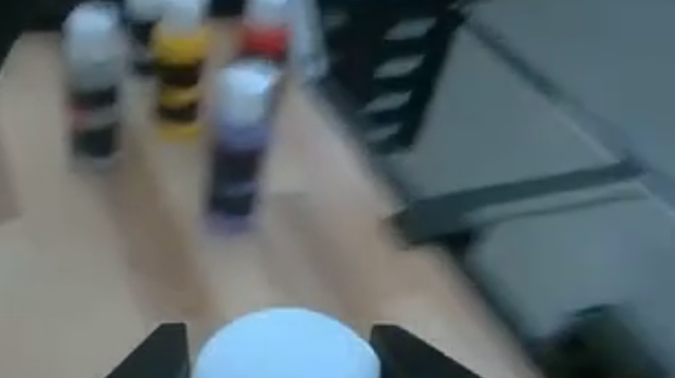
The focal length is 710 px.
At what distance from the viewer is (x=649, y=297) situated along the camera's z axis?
1.69 m

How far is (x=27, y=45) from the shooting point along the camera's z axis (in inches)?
20.87

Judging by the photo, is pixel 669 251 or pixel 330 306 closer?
pixel 330 306

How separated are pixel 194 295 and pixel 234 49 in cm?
26.8

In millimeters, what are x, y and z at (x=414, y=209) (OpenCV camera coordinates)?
(47, 14, 462)

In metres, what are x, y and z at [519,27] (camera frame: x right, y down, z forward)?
(0.622, -0.560, 2.636)

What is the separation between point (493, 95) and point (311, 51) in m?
1.74

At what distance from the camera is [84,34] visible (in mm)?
384

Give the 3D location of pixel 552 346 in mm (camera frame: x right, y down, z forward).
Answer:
(106, 79, 369)

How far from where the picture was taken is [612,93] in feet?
7.88

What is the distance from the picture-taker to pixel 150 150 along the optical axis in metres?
0.46

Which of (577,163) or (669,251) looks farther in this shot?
(577,163)

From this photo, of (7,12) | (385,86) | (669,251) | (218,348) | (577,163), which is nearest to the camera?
(218,348)

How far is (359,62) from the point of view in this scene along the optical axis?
71.6 cm

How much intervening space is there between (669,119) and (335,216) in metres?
2.14

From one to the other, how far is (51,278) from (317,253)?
0.15 metres

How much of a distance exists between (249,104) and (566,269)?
1465mm

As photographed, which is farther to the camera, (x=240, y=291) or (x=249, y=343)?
(x=240, y=291)

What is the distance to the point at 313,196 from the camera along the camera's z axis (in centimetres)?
46.1

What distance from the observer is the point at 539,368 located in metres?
0.38

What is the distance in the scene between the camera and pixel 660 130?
7.462 feet

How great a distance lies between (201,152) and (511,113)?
182.3 cm

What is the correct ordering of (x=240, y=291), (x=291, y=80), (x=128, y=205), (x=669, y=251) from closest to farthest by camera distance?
1. (x=240, y=291)
2. (x=128, y=205)
3. (x=291, y=80)
4. (x=669, y=251)
